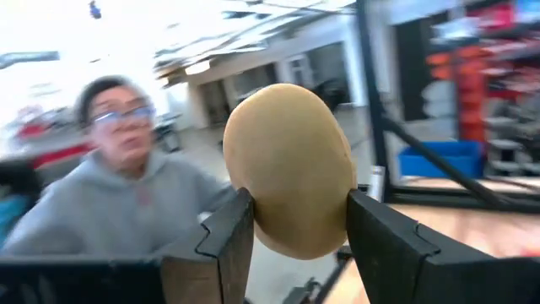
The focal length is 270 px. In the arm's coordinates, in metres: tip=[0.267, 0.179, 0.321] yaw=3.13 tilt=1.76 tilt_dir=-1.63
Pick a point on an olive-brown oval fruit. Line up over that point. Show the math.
Olive-brown oval fruit: at (285, 144)
Spot straight below the gripper: (297, 199)
Offset right in the picture ≈ -0.001 m
Offset up in the picture ≈ -0.015 m, after correcting for the viewing angle (in raw pixels, the point is above the landing spot)
Picture right, in the arm's axes = (cos(yaw), sin(yaw)) = (cos(3.13), sin(3.13)) = (-1.000, 0.012)
Picture up, in the arm's axes = (-sin(yaw), cos(yaw)) = (-0.012, -1.000)
Move = offset right × picture right + offset up × picture up = -0.001 × (-1.000, 0.012) + (-0.015) × (-0.012, -1.000) = (0.001, 0.015) m
New position = tip + move = (0.267, 0.179) + (0.001, 0.015) = (0.268, 0.194) m
Length of the move = √(0.001² + 0.015²) = 0.015 m
Lined up to begin with (within 0.02 m)? 0.015 < 0.02, so yes
